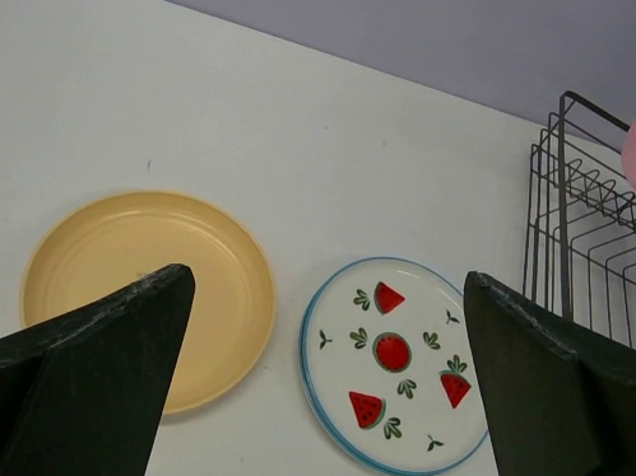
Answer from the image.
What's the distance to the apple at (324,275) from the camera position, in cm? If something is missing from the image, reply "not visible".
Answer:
not visible
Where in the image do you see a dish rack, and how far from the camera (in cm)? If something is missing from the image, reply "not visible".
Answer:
(602,260), 68.8cm
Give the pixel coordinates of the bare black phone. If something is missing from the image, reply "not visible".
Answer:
not visible
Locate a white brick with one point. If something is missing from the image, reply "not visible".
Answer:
not visible
